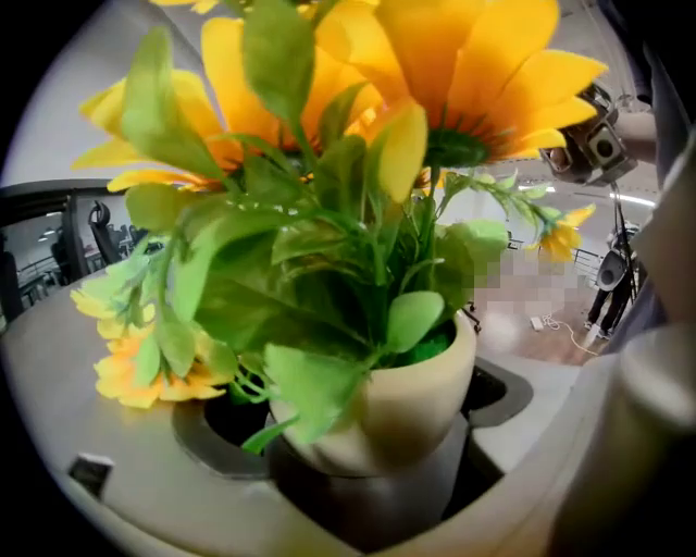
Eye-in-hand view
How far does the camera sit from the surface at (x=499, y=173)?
Estimated at 3.343 metres.

